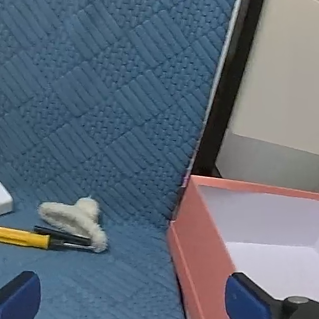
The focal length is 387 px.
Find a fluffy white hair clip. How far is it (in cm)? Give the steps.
Pixel: (78, 216)
Edges: (69, 232), (90, 196)
Size in the image = √((90 − 69)² + (232 − 196)²) = 42 px
Physical size ≈ 6.6 cm
Depth = focal length × physical size ÷ size in the image = 387 × 6.6 ÷ 42 = 60.8 cm
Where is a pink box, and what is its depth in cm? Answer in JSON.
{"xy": [212, 296], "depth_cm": 45.1}
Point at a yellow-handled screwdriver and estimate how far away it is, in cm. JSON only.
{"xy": [17, 236], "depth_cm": 54.1}
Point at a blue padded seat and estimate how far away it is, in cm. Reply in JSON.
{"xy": [51, 299], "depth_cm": 48.1}
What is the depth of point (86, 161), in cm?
59.8
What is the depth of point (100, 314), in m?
0.48
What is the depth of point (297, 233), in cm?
66.3
